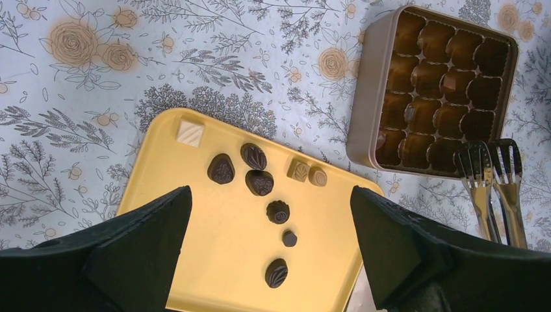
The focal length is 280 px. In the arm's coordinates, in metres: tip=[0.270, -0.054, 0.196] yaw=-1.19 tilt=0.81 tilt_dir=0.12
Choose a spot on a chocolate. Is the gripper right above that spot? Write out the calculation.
Chocolate: pixel (221, 171)
Where the gripper would land: (232, 159)
Offset right in the image: about -0.014 m
Offset up in the image: about -0.012 m
Image right, in the arm's axes = (cos(yaw), sin(yaw)) = (cos(-1.19), sin(-1.19)) = (0.372, -0.928)
Image up, in the arm's axes = (-sin(yaw), cos(yaw)) = (0.928, 0.372)
Move = offset right * image right + offset up * image up = -0.014 * (0.372, -0.928) + (-0.012) * (0.928, 0.372) = (-0.016, 0.009) m
Goal = tip + move = (0.270, -0.054) + (-0.016, 0.009) = (0.254, -0.045) m
Distance to move = sqrt((-0.016)^2 + 0.009^2) = 0.018 m
Lined up (within 0.02 m)? 0.018 < 0.02, so yes
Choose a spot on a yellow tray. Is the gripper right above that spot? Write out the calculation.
Yellow tray: pixel (232, 245)
Where the gripper would land: (232, 159)
Offset right in the image: about -0.001 m
Offset up in the image: about -0.105 m
Image right, in the arm's axes = (cos(yaw), sin(yaw)) = (cos(-1.19), sin(-1.19)) = (0.372, -0.928)
Image up, in the arm's axes = (-sin(yaw), cos(yaw)) = (0.928, 0.372)
Move = offset right * image right + offset up * image up = -0.001 * (0.372, -0.928) + (-0.105) * (0.928, 0.372) = (-0.098, -0.038) m
Goal = tip + move = (0.270, -0.054) + (-0.098, -0.038) = (0.172, -0.092) m
Distance to move = sqrt((-0.098)^2 + (-0.038)^2) = 0.105 m
Lined up (within 0.02 m)? 0.105 >= 0.02, so no
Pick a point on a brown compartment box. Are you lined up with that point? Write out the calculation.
Brown compartment box: pixel (458, 56)
Where the gripper would land: (232, 159)
Offset right in the image: about 0.274 m
Offset up in the image: about 0.127 m
Image right, in the arm's axes = (cos(yaw), sin(yaw)) = (cos(-1.19), sin(-1.19)) = (0.372, -0.928)
Image up, in the arm's axes = (-sin(yaw), cos(yaw)) = (0.928, 0.372)
Move = offset right * image right + offset up * image up = 0.274 * (0.372, -0.928) + 0.127 * (0.928, 0.372) = (0.220, -0.207) m
Goal = tip + move = (0.270, -0.054) + (0.220, -0.207) = (0.490, -0.261) m
Distance to move = sqrt(0.220^2 + (-0.207)^2) = 0.302 m
Lined up (within 0.02 m)? 0.302 >= 0.02, so no
